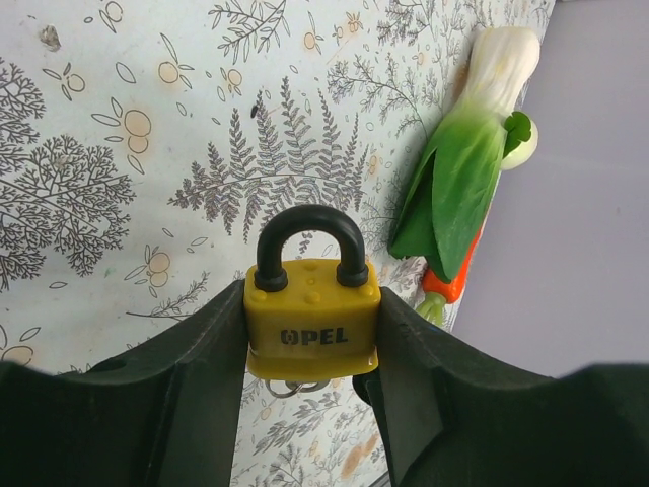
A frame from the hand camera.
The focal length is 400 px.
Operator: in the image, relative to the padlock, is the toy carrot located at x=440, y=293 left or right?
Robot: Right
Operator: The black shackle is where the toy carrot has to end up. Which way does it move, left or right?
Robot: Left
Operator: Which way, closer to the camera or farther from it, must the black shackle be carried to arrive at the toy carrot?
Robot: Farther
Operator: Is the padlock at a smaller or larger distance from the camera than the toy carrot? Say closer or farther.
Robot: Closer
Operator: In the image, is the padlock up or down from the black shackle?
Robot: Down
